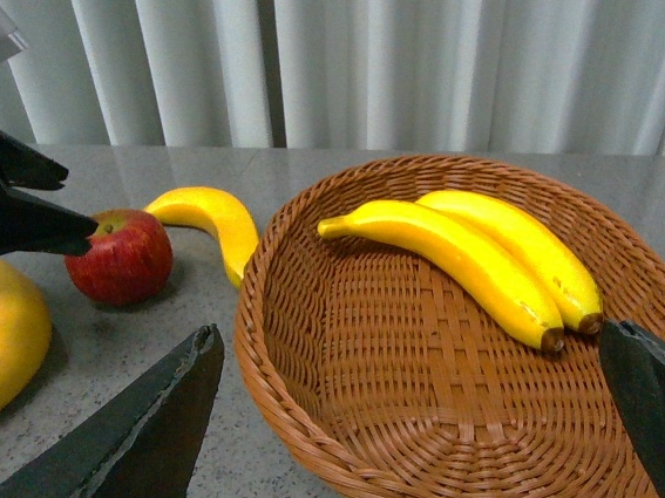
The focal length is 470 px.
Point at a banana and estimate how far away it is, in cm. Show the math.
Position in the image: (474, 261)
Endpoints: (354, 210), (560, 318)
Span in the image = sqrt((560 - 354)^2 + (318 - 210)^2) = 233 px
Actual span: about 16.9 cm
Distance from the camera = focal length * actual span / span in the image = 470 * 16.9 / 233 = 34.1 cm
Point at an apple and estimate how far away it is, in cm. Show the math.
Position in the image: (126, 267)
Endpoints: (94, 301), (152, 216)
Span in the image = sqrt((152 - 94)^2 + (301 - 216)^2) = 103 px
Actual span: about 7.4 cm
Distance from the camera = focal length * actual span / span in the image = 470 * 7.4 / 103 = 33.8 cm
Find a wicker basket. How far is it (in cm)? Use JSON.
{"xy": [386, 381], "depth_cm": 27.6}
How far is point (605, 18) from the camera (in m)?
0.567
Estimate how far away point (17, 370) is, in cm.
27.1
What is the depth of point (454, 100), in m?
0.624
